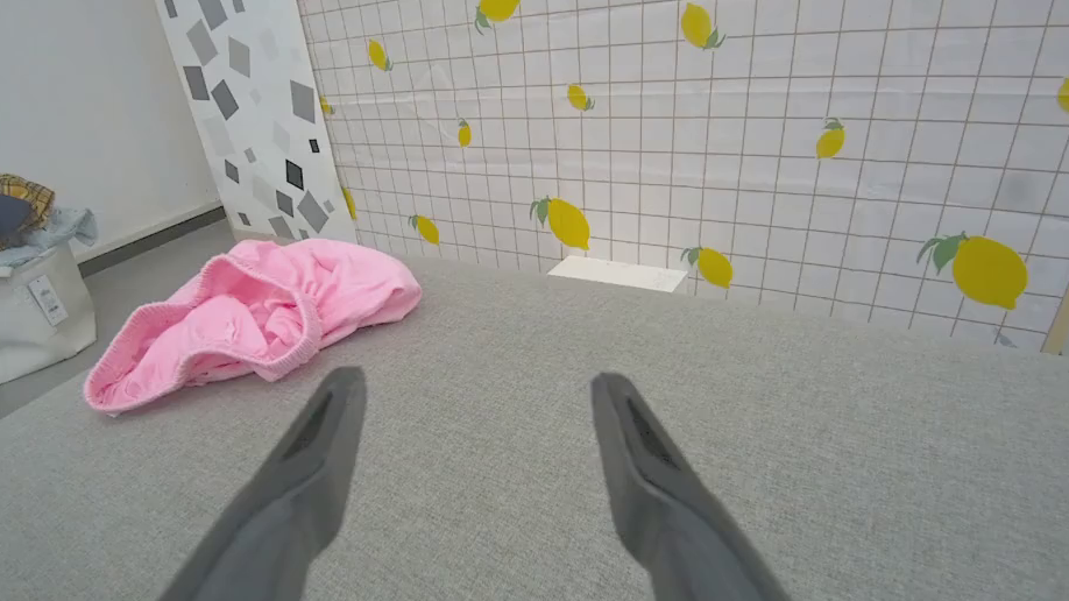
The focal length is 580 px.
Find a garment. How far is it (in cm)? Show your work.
Pixel: (261, 318)
Edges: (85, 396), (380, 252)
Apparent size = √((380 - 85)² + (396 - 252)²) = 328 px
Actual size ≈ 23.2 cm
Depth = focal length · actual size / apparent size = 580 · 23.2 / 328 = 41.0 cm
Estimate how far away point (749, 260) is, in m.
0.860
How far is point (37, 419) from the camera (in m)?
0.427
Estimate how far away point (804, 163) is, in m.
0.757
